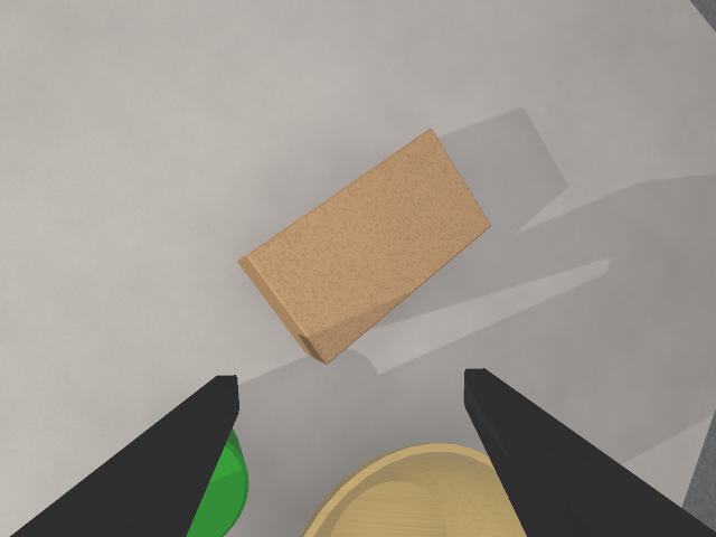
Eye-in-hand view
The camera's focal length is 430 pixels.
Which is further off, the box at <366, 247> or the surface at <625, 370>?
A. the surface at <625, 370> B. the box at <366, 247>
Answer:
A
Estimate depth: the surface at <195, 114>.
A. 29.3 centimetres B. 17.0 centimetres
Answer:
B
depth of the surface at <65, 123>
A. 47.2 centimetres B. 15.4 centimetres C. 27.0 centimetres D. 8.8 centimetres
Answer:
B
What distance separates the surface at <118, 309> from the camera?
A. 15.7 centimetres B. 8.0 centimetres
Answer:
A
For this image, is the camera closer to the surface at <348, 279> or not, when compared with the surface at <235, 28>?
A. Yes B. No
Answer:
A
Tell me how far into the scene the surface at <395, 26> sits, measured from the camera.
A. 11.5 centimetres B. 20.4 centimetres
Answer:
B
